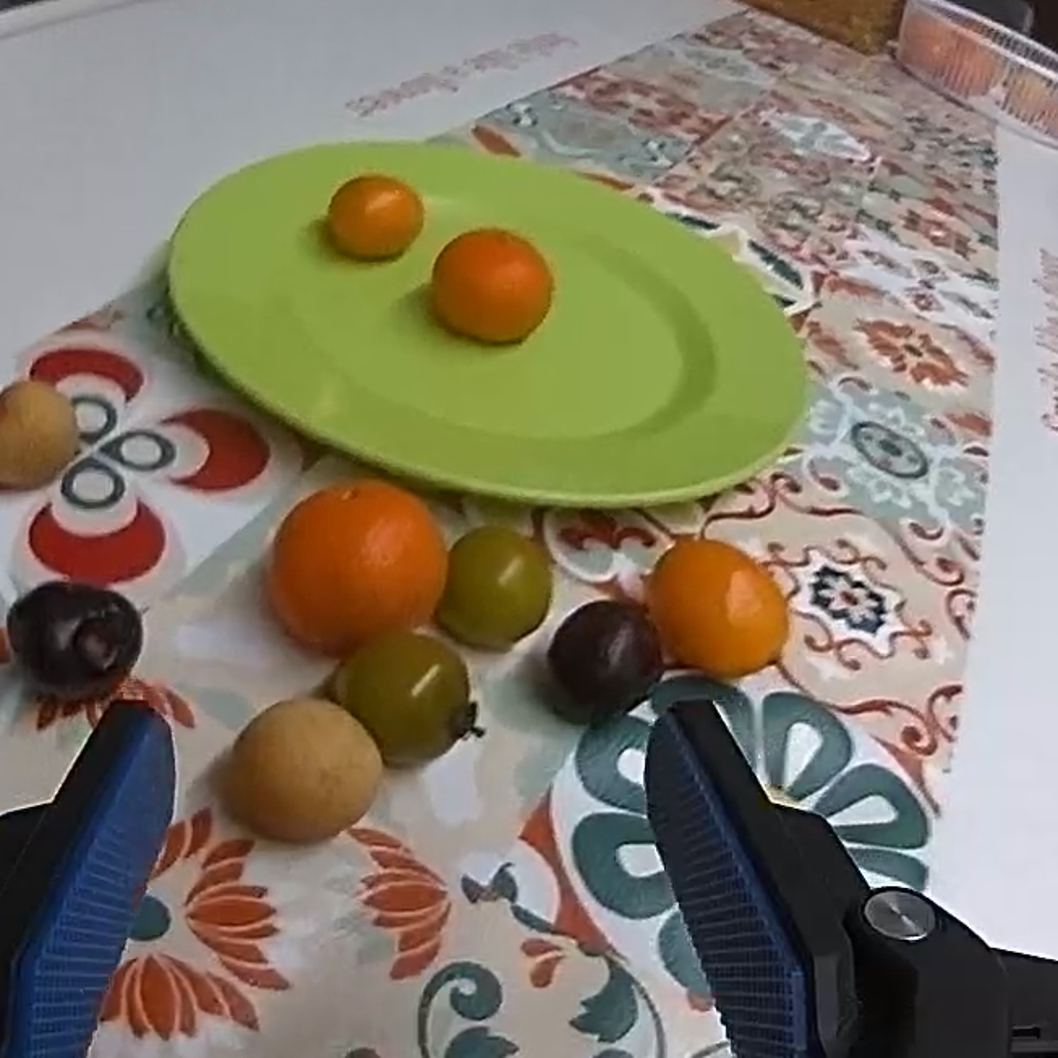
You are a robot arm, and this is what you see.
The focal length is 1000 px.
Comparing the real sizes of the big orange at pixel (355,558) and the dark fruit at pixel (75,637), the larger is the big orange.
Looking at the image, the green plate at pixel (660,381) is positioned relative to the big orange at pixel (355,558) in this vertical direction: up.
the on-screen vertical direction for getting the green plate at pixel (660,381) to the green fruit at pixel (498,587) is down
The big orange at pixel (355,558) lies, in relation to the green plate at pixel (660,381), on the left side of it in the image.
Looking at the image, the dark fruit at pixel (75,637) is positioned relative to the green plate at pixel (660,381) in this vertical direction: down.
